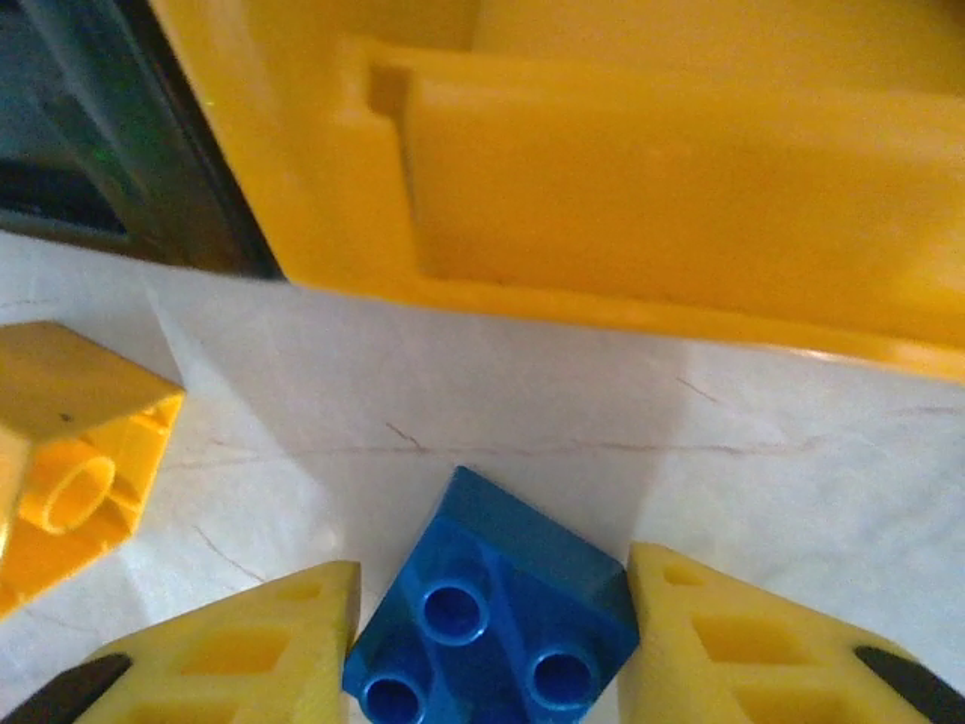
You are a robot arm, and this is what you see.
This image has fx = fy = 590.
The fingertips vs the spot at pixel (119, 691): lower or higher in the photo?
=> higher
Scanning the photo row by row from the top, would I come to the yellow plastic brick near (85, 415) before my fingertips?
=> yes
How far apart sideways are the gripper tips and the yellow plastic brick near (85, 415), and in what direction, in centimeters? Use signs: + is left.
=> 5.7
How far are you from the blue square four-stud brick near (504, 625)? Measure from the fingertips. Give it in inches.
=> 0.6
